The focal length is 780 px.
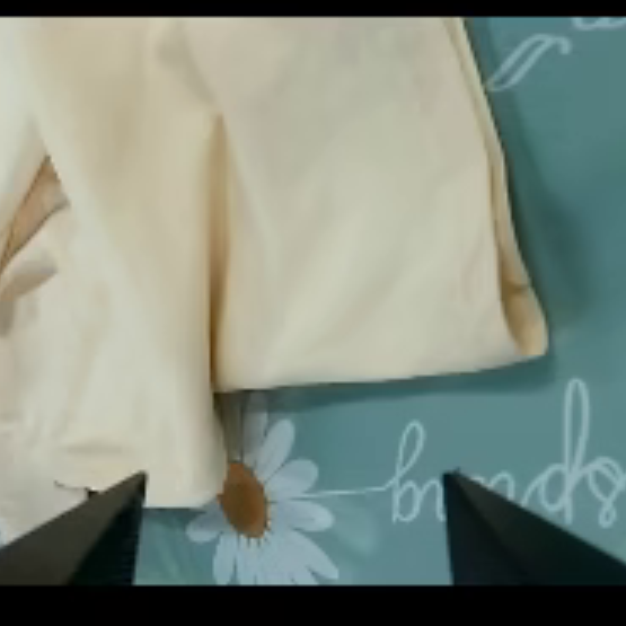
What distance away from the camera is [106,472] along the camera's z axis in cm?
40.3

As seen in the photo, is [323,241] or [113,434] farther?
[113,434]

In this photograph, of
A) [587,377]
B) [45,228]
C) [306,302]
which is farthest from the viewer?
[45,228]

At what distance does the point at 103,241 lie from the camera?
335 millimetres

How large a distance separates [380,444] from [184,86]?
0.544 feet

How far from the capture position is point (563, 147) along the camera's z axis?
22.0 centimetres

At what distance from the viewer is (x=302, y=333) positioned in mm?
307

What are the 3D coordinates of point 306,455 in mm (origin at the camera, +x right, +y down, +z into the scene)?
(-3, 60, 326)

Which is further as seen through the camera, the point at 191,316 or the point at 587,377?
the point at 191,316

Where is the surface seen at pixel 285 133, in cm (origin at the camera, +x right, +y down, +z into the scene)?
(-1.0, -6.7, 29.2)

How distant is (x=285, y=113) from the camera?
291 millimetres

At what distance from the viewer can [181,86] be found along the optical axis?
0.322 m

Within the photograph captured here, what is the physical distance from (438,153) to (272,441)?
0.153 meters

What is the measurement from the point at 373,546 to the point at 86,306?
7.93 inches

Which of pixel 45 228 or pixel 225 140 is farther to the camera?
pixel 45 228

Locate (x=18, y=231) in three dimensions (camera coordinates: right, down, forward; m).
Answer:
(-0.167, -0.046, 0.439)

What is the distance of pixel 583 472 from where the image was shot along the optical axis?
9.26 inches

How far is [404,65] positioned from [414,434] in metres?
0.126

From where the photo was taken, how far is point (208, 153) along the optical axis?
32.2 centimetres

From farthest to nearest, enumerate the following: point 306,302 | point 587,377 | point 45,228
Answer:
point 45,228 → point 306,302 → point 587,377

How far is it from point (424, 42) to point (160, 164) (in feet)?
0.448

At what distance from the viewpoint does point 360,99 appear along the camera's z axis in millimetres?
265

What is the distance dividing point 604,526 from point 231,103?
0.666ft
